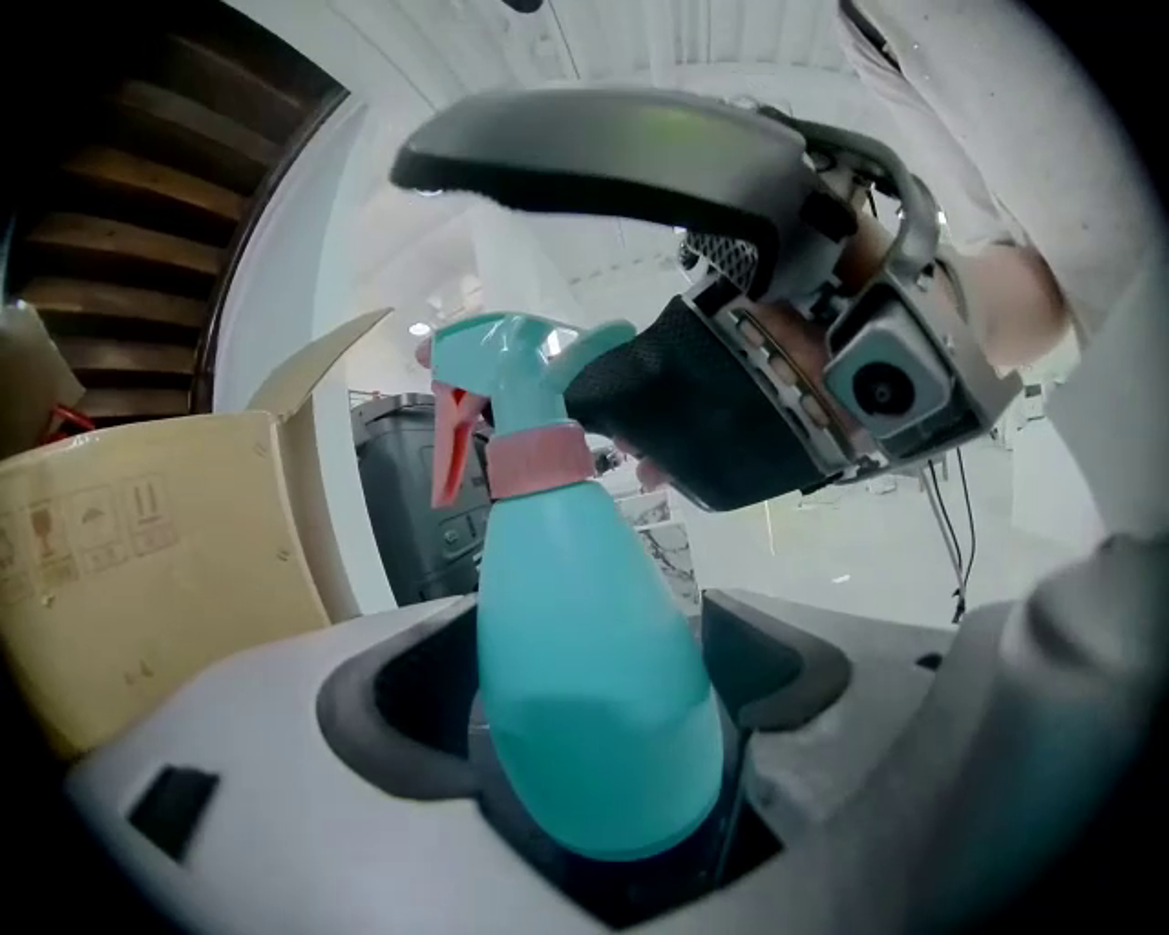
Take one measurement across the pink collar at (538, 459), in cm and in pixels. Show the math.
Physical size ≈ 1.6 cm
Edge pixels: (532, 430), (544, 489)
Apparent size = √((544 - 532)² + (489 - 430)²) = 60 px
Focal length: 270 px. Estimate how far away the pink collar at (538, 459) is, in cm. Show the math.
Depth = focal length · physical size / apparent size = 270 · 1.6 / 60 = 7.2 cm
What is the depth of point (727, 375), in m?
0.09
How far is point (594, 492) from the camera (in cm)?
7.5
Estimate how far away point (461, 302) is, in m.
4.89
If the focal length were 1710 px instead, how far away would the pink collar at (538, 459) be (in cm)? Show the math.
Depth = focal length · physical size / apparent size = 1710 · 1.6 / 60 = 45.6 cm
